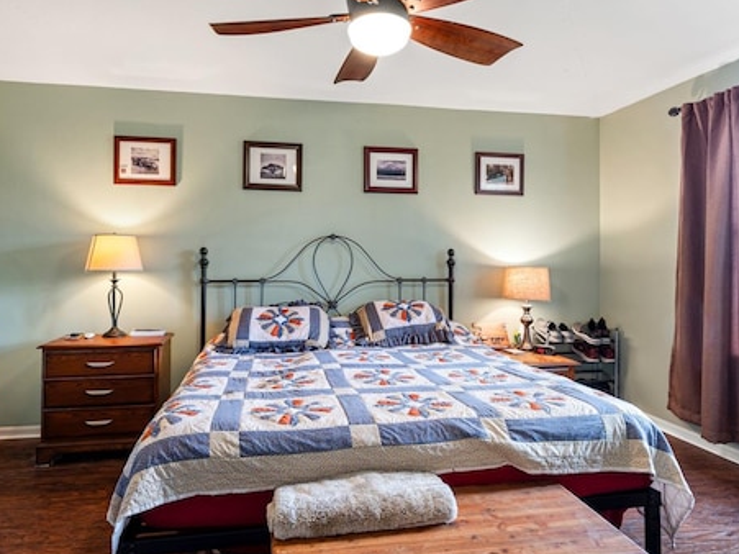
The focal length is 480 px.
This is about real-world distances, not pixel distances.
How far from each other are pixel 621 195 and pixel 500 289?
1216mm

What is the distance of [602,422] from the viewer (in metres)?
1.78

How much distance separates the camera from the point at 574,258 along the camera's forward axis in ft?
13.6

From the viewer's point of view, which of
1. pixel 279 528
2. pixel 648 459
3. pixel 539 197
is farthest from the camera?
pixel 539 197

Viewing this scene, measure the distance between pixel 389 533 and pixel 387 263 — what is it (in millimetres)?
2595

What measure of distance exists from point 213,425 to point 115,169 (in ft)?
8.46

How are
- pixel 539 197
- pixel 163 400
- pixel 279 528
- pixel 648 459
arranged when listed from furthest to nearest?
pixel 539 197, pixel 163 400, pixel 648 459, pixel 279 528

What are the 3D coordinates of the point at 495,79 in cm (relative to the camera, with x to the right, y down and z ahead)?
(88, -138, 346)

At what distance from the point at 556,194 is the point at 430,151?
3.77ft

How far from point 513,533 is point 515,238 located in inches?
117

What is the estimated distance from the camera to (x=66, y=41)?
282 centimetres

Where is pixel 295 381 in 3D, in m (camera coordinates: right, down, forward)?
(-0.34, 0.49, 2.20)

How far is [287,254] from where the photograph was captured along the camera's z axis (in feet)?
12.0

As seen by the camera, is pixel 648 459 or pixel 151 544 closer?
pixel 151 544

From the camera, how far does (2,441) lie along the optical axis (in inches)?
125

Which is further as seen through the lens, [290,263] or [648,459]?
[290,263]

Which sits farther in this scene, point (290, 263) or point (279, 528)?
point (290, 263)

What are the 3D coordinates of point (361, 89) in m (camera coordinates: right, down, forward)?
(-0.06, -1.36, 3.56)

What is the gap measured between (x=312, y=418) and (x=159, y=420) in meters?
0.53

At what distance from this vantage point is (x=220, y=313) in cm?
355

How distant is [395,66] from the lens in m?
3.21

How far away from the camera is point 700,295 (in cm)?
315

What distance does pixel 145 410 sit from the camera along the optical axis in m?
2.90
